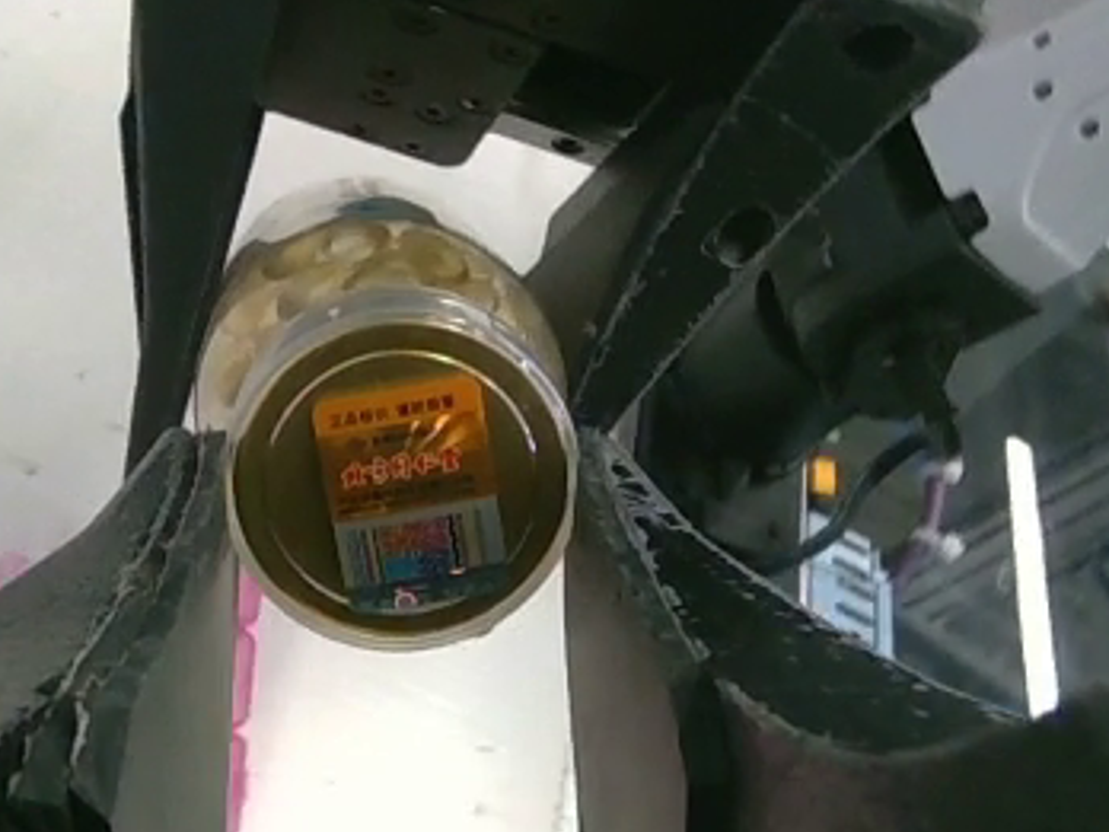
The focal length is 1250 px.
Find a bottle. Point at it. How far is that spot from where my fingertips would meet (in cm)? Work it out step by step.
Where the fingertips would meet: at (413, 460), depth ≈ 14.9 cm
Bottle: at (380, 368), depth ≈ 13.3 cm
Forward = object depth - fingertip depth = 13.3 - 14.9 = -1.6 cm
Right of the fingertips ≈ -0.3 cm
Down from the fingertips ≈ -1.2 cm
Straight-line distance = √(forward² + right² + down²) = √((-1.6)² + (-0.3)² + (-1.2)²) = 2.0 cm
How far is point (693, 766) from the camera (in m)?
0.07
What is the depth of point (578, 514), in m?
0.13
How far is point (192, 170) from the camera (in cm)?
16.3
